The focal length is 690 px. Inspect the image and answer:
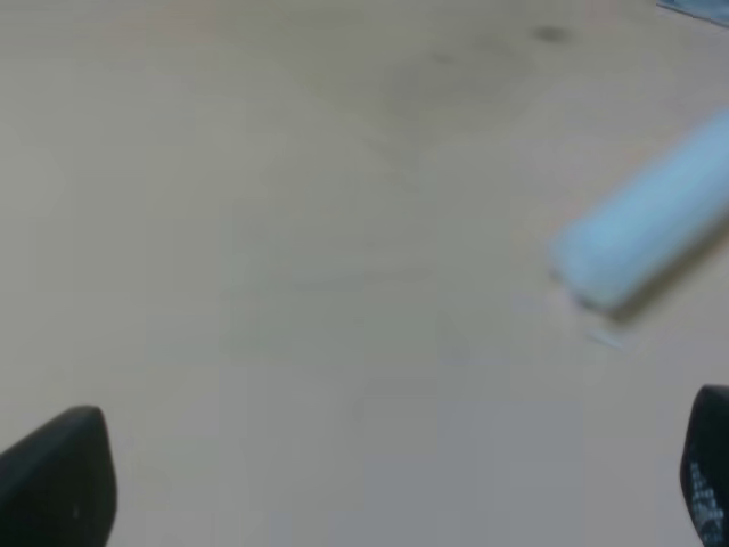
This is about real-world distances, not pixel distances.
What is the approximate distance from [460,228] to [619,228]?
0.09m

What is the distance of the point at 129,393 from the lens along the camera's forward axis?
36.3 cm

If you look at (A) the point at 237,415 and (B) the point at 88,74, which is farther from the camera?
(B) the point at 88,74

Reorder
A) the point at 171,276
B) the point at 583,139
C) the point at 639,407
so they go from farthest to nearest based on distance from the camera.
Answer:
the point at 583,139
the point at 171,276
the point at 639,407

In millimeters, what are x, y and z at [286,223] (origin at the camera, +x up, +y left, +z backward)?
(28, 47, -424)

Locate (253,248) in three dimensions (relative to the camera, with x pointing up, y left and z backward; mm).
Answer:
(12, 65, -413)

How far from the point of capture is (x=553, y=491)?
341 mm

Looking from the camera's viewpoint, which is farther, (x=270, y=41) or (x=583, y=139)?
(x=270, y=41)

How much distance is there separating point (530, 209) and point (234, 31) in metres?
0.26

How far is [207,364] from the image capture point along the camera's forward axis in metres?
0.37

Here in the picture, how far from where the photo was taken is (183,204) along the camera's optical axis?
1.410 feet

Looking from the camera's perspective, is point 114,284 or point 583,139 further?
point 583,139

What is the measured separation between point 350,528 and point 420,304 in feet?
0.42

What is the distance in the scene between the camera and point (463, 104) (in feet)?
1.58

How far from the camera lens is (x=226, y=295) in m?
0.40

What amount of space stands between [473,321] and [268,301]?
11.7 centimetres

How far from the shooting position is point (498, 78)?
19.52 inches

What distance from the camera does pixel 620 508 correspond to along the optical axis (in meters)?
0.34

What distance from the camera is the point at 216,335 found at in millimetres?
382

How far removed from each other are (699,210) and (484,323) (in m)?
0.13

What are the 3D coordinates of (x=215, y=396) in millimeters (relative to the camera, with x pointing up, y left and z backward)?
(-66, 77, -363)

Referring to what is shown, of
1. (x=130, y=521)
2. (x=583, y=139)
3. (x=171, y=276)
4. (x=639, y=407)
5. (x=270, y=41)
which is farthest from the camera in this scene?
(x=270, y=41)

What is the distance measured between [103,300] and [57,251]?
0.05 metres
